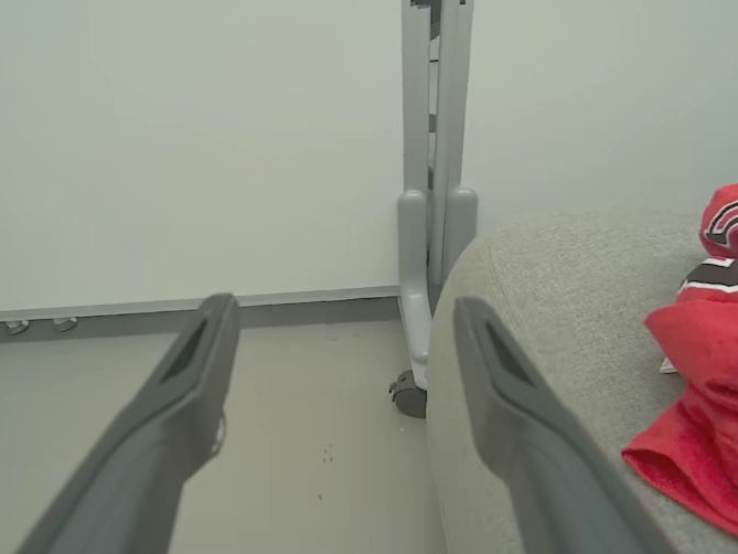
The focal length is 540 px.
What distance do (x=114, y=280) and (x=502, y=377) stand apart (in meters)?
0.81

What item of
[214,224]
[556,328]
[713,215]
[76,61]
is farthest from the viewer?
[214,224]

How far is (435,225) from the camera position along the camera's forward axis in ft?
2.52

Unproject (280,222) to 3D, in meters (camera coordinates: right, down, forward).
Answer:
(-0.127, -0.076, 0.757)

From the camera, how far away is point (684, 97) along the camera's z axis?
69.1 cm

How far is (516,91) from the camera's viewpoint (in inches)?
26.60

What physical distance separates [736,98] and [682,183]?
119mm

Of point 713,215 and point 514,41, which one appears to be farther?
point 514,41

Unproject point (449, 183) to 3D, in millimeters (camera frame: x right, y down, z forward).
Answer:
(106, -125, 739)

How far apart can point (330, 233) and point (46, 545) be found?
0.72 m

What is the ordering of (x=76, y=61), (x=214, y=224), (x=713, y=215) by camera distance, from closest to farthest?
1. (x=713, y=215)
2. (x=76, y=61)
3. (x=214, y=224)

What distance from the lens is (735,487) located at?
230mm

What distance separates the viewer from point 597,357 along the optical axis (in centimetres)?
31.4

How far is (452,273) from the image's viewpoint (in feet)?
1.62

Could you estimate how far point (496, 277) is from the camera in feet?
1.35

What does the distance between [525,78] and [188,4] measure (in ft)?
1.34

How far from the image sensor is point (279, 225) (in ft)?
2.49

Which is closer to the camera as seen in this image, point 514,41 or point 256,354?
point 514,41

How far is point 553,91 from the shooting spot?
67.8cm

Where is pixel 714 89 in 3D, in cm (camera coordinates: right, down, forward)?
(42.3, -23.0, 68.8)

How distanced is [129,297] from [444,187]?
1.641ft

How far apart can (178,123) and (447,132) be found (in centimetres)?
34.5

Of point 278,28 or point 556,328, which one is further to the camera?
point 278,28
